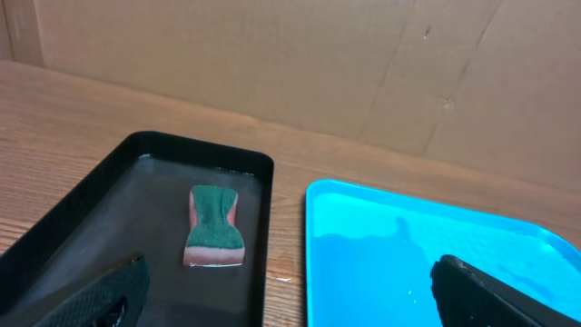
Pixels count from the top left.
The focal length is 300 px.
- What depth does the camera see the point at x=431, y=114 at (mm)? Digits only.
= 613
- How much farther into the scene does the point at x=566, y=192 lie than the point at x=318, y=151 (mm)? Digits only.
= 115
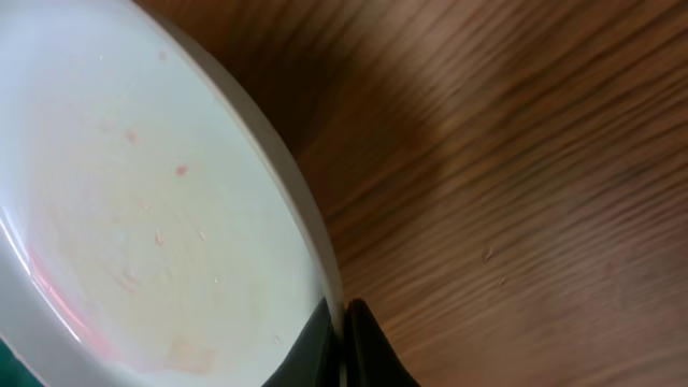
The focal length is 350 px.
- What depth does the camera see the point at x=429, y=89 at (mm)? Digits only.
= 168
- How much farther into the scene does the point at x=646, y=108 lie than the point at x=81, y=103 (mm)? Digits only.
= 22
